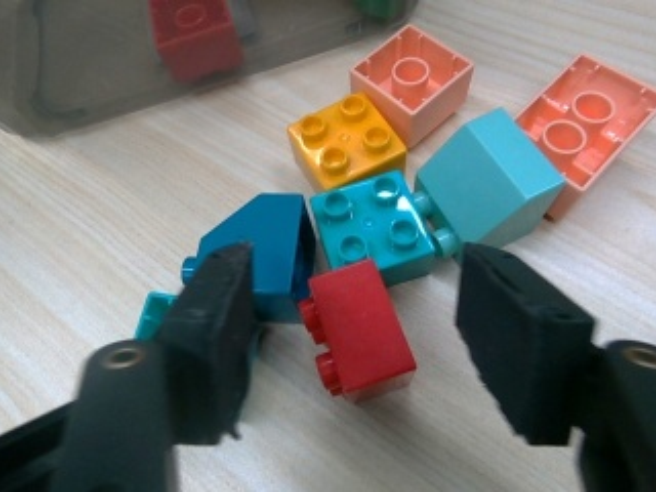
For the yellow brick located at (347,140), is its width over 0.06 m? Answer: no
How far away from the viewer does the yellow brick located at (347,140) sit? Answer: roughly 15.5 cm
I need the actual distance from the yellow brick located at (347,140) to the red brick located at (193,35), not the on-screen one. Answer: roughly 7.3 cm
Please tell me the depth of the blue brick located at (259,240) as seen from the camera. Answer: roughly 12.9 cm
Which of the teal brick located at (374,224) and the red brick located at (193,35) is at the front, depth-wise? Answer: the teal brick
